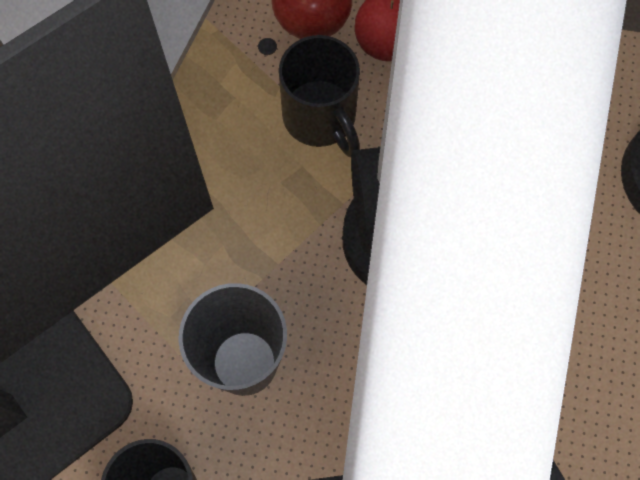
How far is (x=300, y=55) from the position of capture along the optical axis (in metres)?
0.785

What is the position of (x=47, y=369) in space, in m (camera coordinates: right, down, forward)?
(-0.239, 0.114, 0.740)

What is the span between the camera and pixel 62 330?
75.1 centimetres

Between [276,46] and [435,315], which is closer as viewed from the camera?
[435,315]

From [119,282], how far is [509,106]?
0.605 metres

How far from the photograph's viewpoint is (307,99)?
834 millimetres

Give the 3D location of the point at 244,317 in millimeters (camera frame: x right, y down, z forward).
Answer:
(-64, 66, 720)

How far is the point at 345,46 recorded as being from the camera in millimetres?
763

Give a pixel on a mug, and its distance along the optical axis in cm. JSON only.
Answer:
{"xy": [320, 82], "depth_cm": 84.0}

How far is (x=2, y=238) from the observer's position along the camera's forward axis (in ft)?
1.706

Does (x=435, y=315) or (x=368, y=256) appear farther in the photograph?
(x=368, y=256)

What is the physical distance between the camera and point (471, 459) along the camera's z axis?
9.29 inches

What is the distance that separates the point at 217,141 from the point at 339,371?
254 millimetres

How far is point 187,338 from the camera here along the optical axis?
0.659 meters

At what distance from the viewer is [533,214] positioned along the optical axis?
22.7 centimetres

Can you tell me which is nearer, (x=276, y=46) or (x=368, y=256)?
(x=368, y=256)

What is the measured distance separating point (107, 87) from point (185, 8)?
16.49 inches

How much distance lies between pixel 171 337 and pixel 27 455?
15.5 cm
